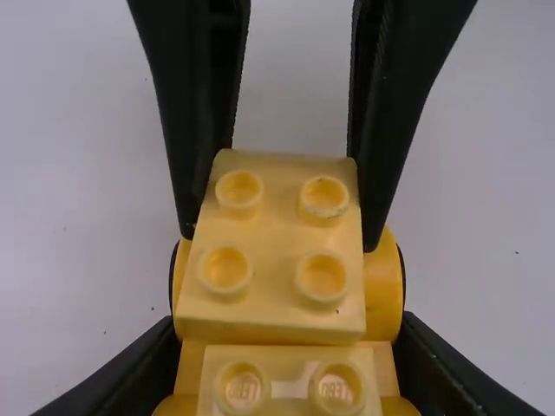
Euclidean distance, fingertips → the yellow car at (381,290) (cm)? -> 3.2 centimeters
